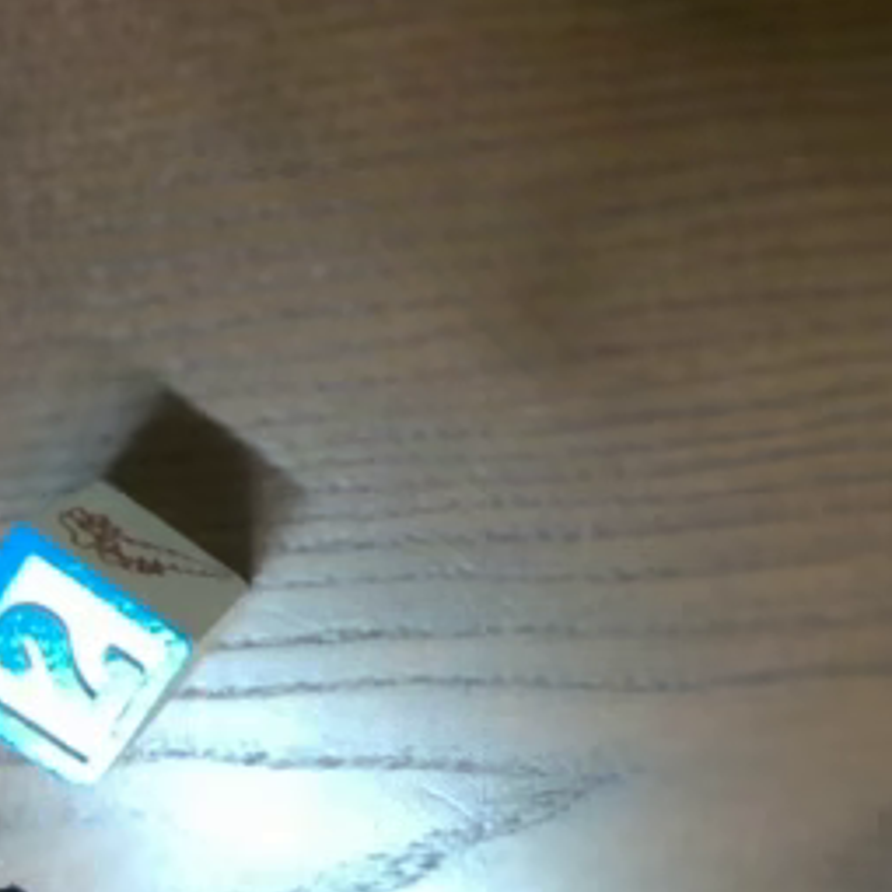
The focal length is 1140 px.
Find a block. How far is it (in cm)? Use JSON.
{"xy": [82, 631], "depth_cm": 15.5}
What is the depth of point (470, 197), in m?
0.171
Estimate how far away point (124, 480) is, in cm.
18.0
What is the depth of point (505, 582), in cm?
18.6
